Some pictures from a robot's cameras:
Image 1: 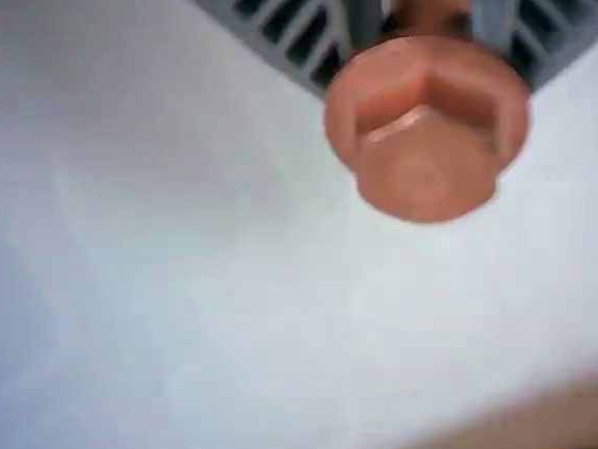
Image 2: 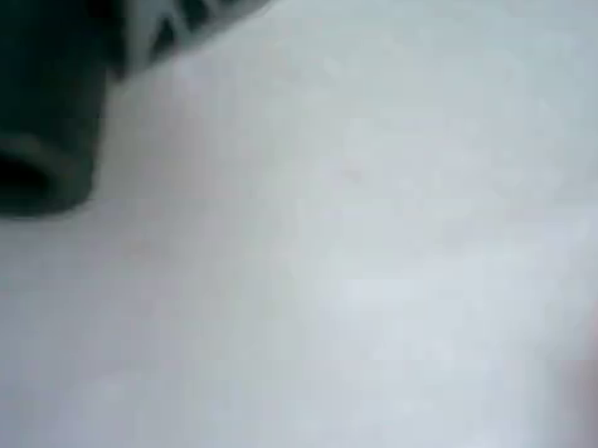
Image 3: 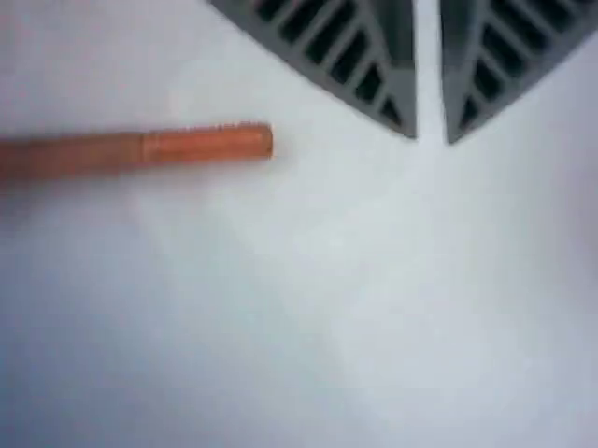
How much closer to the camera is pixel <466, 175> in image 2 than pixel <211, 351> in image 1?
0.151 metres
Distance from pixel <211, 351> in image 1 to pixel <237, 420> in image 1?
0.045 metres
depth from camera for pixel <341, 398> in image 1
0.303 metres
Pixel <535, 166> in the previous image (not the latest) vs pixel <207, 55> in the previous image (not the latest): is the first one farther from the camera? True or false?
true
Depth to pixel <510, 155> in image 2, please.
0.155 metres
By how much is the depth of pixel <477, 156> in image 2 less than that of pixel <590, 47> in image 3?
0.026 metres
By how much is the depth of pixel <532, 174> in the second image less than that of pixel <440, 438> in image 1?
0.143 metres
